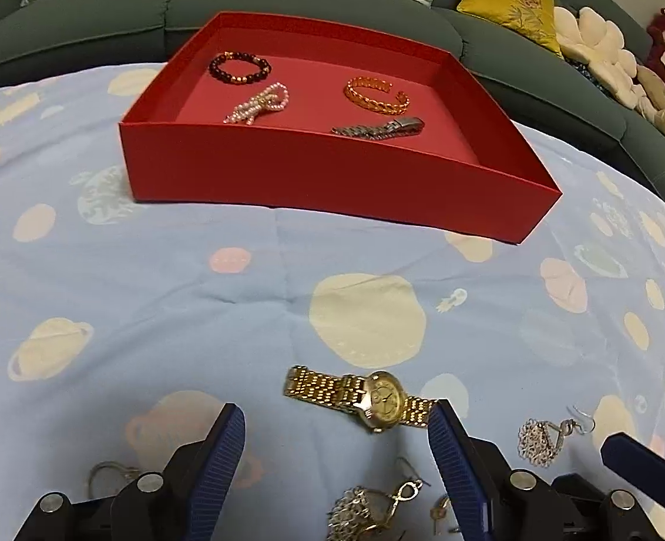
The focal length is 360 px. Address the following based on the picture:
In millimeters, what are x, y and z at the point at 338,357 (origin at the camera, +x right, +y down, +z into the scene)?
(3, 36, 146)

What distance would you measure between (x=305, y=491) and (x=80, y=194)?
196 millimetres

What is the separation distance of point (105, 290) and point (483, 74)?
37.37 inches

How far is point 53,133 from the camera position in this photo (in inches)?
8.01

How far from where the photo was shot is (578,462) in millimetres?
135

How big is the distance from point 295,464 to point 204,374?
4.9 centimetres

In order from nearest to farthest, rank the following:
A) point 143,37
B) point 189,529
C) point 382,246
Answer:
point 189,529 < point 382,246 < point 143,37

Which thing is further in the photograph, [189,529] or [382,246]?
[382,246]

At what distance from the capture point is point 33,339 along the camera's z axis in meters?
0.119

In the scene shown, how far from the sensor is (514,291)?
7.62 inches

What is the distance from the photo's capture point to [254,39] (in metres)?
0.307

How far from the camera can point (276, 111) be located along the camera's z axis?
0.256 m

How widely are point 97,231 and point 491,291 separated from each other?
0.214 meters

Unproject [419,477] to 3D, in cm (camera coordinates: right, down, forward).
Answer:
(3.4, 7.9, 12.1)

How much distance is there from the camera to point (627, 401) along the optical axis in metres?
0.164

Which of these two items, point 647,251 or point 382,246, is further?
point 647,251

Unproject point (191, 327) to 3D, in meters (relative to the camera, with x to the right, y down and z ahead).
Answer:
(-0.058, 0.022, 0.141)

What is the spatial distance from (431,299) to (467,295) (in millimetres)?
23

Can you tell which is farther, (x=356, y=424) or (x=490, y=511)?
(x=356, y=424)

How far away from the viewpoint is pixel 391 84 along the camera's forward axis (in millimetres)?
314

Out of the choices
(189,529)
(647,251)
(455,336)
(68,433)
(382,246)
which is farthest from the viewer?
(647,251)

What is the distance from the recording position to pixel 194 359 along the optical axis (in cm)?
13.3

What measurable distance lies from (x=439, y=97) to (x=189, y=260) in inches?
12.24
